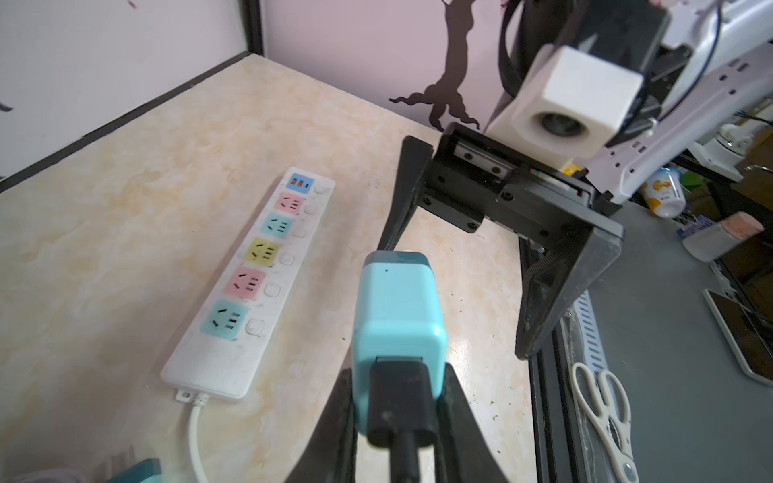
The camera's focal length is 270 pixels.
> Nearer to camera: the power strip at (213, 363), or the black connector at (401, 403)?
The black connector, by the look of it.
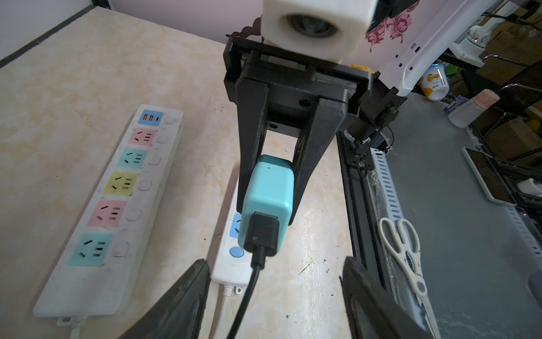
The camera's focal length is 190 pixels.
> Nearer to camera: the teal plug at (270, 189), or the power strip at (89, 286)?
The teal plug, by the look of it.
